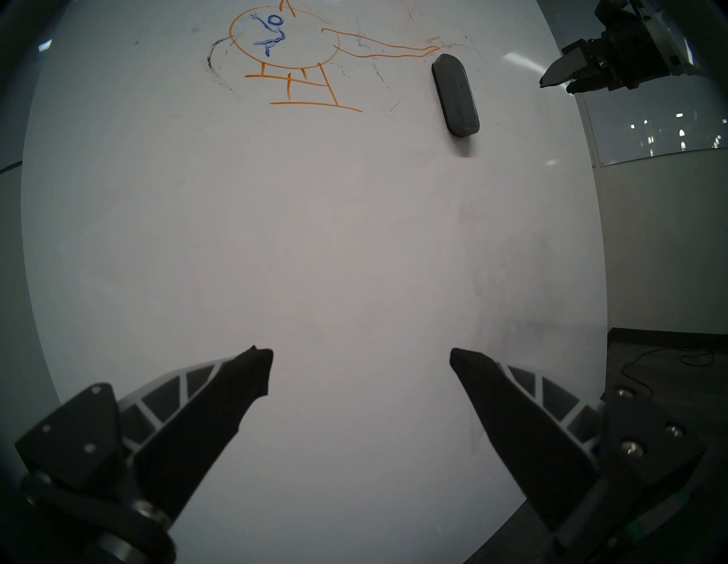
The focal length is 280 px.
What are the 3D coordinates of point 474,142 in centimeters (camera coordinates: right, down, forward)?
(18.0, -21.9, 41.9)

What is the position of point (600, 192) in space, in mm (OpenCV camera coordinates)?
(1586, -581, 1599)

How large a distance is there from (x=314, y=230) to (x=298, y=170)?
0.204ft

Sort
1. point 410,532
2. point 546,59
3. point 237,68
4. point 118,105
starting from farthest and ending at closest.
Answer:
point 546,59, point 410,532, point 237,68, point 118,105

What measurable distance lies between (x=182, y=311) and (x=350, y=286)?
15.9 cm

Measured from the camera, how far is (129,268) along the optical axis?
194mm

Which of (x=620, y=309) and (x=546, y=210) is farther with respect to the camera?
(x=620, y=309)

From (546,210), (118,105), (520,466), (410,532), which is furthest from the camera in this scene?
(546,210)

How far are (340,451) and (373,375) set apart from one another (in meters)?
0.088

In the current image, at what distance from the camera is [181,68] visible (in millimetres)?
210

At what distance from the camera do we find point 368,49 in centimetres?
31.8

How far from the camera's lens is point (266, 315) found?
250mm

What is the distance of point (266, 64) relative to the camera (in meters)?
0.252

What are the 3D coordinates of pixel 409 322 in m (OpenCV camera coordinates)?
(0.059, 0.052, 0.339)

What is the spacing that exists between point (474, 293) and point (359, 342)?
8.16 inches

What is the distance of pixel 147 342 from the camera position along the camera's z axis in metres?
0.200

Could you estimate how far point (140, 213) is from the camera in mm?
199

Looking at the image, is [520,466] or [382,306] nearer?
[520,466]

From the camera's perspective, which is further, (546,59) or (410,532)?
(546,59)

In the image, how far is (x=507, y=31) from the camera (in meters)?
0.514

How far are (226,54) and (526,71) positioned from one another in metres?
0.653

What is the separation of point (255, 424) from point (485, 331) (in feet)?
1.126

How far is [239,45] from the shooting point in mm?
236
